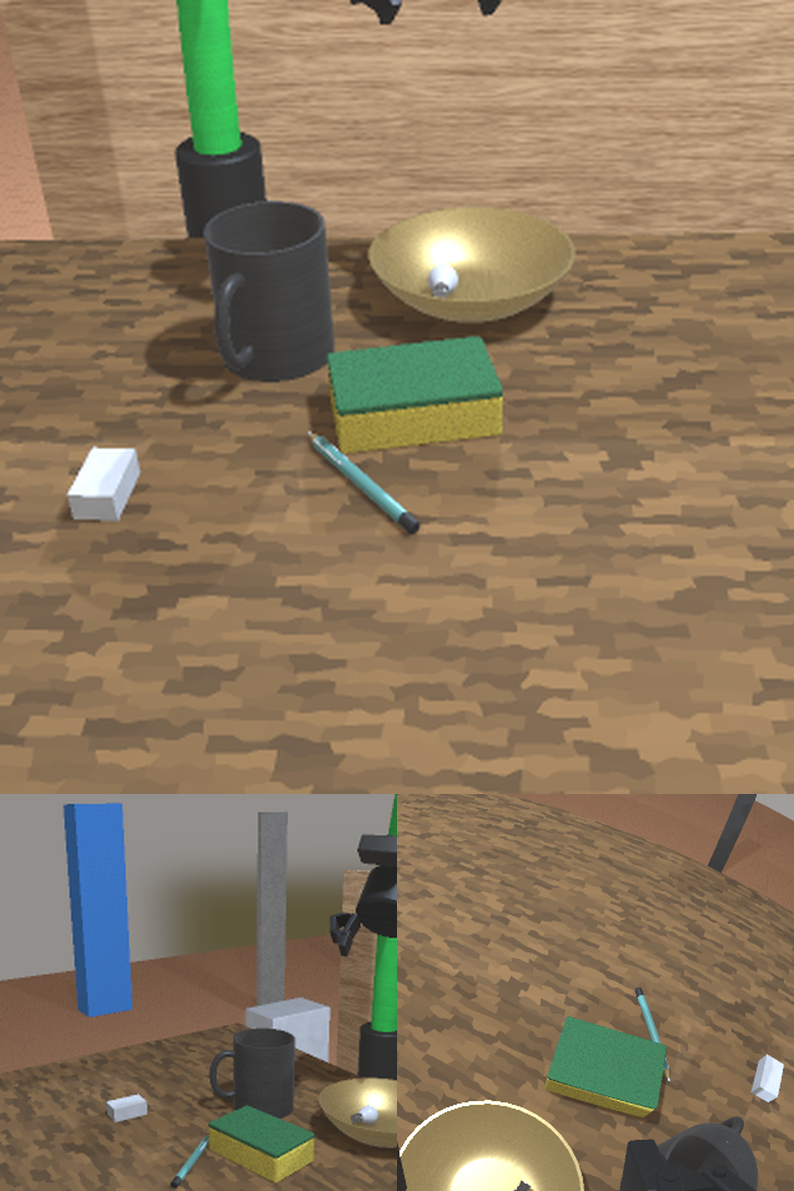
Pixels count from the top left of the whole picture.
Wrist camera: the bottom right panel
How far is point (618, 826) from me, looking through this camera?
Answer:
around 239.0cm
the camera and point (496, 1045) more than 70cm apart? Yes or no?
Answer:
no
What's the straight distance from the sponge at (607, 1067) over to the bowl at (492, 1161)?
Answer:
around 14.6cm
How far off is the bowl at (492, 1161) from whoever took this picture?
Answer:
around 30.1cm
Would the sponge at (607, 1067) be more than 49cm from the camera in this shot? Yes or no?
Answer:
no
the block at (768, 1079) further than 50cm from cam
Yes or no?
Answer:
no
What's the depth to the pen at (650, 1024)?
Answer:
around 42.3cm
